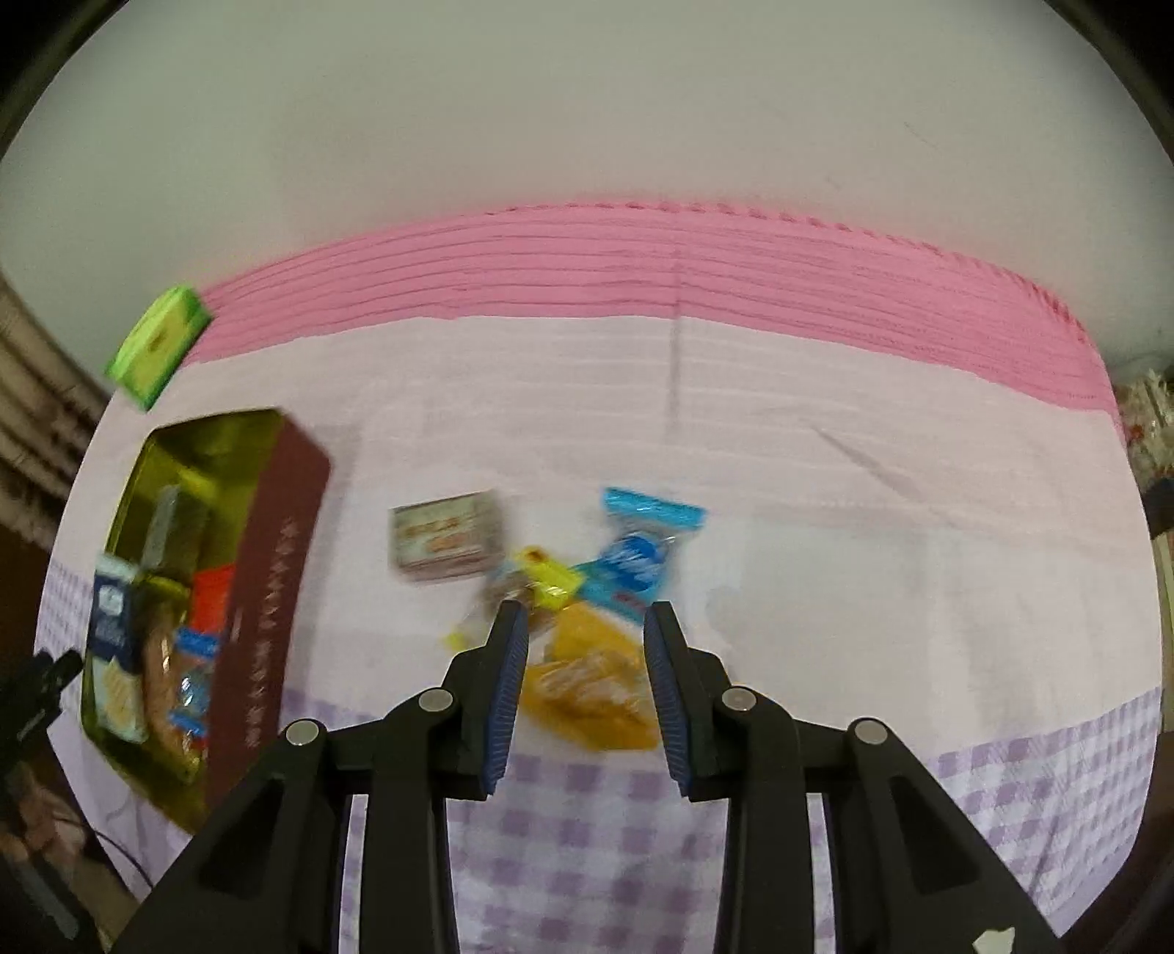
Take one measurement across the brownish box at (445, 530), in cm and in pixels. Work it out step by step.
Actual size ≈ 3.7 cm
Edge pixels: (442, 499), (450, 578)
Size in pixels = sqrt((450 - 442)^2 + (578 - 499)^2) = 79 px
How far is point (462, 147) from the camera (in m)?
0.282
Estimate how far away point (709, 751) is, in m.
0.068
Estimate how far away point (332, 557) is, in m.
0.217
